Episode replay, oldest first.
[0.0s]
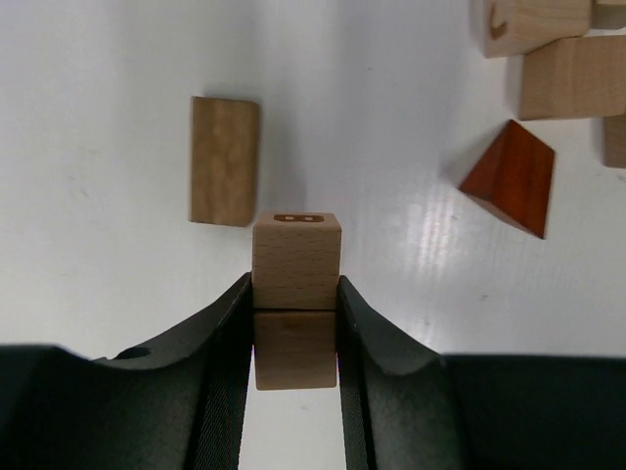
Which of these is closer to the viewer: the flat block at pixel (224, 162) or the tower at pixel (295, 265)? tower
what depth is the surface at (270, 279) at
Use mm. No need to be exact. 133
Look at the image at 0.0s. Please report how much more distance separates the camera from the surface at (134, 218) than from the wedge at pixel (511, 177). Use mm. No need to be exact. 38
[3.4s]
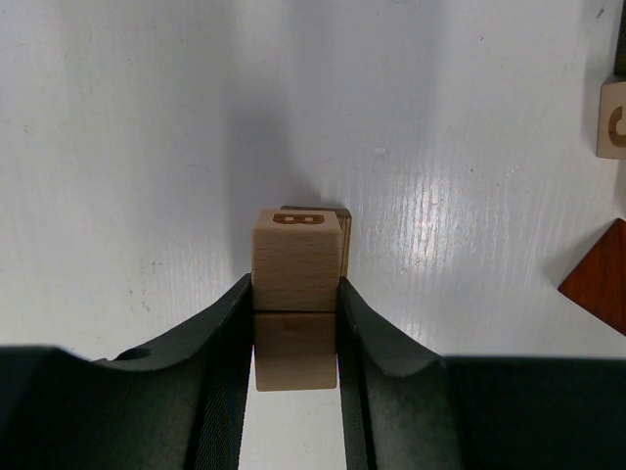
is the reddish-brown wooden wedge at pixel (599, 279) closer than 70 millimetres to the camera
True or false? False
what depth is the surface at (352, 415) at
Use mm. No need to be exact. 86
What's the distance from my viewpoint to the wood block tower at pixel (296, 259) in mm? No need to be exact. 131
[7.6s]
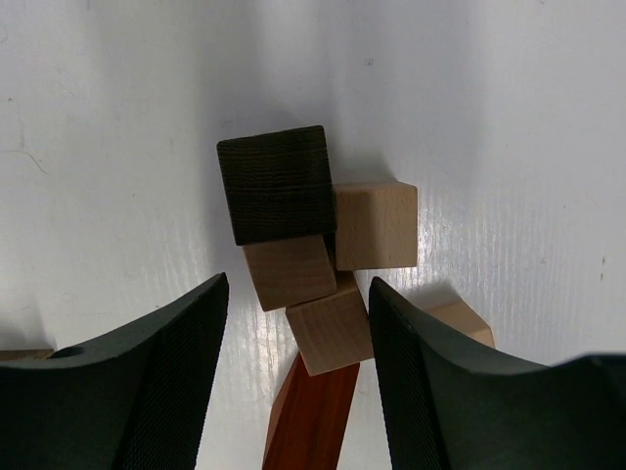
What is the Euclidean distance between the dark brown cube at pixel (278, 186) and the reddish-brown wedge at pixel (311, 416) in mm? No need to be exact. 113
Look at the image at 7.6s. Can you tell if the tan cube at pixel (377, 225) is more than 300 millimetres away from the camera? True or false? False
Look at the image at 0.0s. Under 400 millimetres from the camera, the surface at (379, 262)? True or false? True
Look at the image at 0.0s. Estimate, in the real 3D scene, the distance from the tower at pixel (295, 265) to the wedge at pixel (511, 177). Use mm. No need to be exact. 106
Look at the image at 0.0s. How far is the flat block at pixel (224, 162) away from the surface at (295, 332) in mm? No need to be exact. 91
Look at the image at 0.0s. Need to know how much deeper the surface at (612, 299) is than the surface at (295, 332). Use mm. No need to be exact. 69
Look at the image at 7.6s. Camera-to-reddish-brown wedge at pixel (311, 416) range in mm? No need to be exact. 169
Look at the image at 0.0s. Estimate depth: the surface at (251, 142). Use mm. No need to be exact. 181
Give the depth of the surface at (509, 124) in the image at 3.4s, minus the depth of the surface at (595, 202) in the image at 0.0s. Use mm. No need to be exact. -34
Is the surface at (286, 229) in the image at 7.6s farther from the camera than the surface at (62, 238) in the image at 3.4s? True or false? False
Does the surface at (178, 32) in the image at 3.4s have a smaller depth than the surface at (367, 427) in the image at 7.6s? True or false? True
